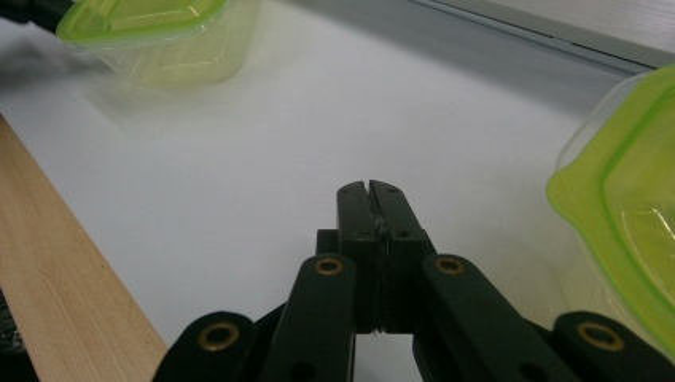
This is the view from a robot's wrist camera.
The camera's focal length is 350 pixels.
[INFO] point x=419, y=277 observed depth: 7.2 cm
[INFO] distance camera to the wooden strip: 20.4 cm
